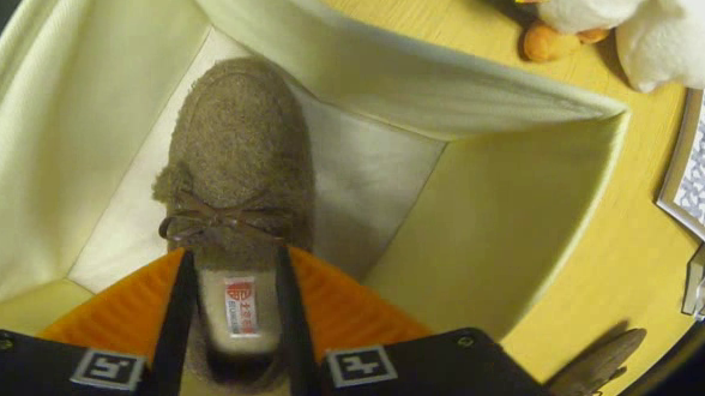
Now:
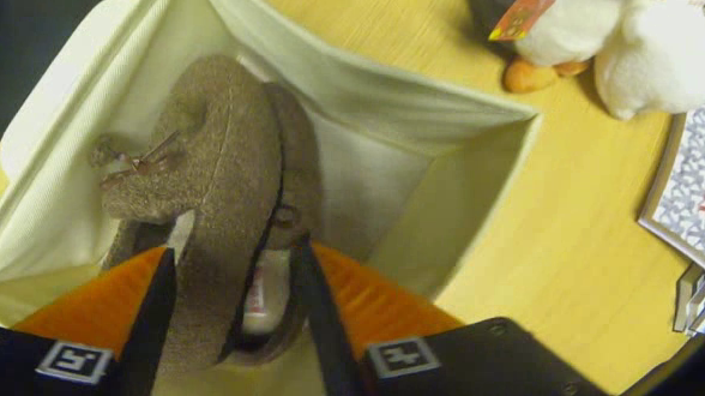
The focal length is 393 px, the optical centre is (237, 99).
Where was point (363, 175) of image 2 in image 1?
[365, 165]
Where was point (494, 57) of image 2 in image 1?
[508, 20]
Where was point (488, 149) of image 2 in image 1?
[544, 143]
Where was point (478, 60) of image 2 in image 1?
[492, 24]
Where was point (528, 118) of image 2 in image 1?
[610, 107]
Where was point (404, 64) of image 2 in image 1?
[408, 29]
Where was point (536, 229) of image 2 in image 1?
hidden
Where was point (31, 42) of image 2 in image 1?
out of view
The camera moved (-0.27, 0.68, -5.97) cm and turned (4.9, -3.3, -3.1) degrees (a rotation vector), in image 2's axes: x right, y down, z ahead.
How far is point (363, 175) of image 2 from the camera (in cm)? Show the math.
Same point in image 1: (365, 165)
Lens distortion: too large to triangulate
Depth ≈ 29.6 cm
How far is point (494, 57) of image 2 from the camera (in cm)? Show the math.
Same point in image 1: (508, 20)
Lens distortion: too large to triangulate
Depth ≈ 30.3 cm
